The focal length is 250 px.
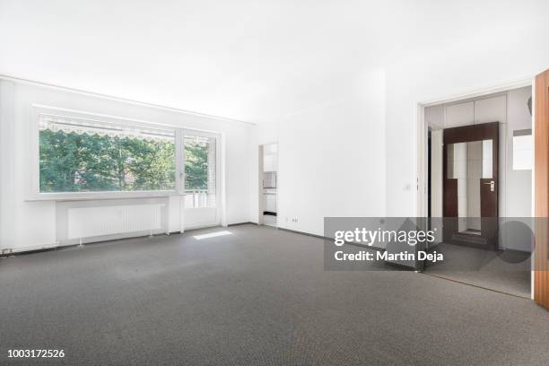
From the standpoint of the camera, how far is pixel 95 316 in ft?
7.45

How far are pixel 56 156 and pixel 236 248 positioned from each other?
3.62 m

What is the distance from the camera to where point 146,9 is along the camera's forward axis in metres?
2.37

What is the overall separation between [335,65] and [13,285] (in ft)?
15.8

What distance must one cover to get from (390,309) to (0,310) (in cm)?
367

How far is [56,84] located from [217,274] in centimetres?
417

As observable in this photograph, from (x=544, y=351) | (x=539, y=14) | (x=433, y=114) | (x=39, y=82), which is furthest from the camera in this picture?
(x=433, y=114)

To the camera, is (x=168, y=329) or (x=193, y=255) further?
(x=193, y=255)

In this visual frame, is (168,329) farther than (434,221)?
No

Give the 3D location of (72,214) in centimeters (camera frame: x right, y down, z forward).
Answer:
(-363, 57, 450)

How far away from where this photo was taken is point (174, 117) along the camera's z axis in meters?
5.79

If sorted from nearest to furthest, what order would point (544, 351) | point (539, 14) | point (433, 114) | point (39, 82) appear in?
point (544, 351) → point (539, 14) → point (39, 82) → point (433, 114)

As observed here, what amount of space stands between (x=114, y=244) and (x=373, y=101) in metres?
5.48

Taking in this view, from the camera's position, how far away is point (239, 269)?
3.46 meters

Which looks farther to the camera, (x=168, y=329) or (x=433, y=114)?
(x=433, y=114)

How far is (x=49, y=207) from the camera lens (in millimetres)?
4332

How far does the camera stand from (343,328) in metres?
2.07

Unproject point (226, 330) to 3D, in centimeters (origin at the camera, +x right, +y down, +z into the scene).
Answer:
(-39, 121, 206)

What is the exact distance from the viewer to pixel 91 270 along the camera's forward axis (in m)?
3.44

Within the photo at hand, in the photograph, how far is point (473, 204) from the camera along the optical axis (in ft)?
15.5

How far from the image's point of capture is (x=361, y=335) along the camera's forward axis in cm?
198

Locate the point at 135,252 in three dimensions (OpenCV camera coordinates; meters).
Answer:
(-2.37, 1.19, 4.29)

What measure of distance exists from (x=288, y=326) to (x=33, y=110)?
5.24 meters
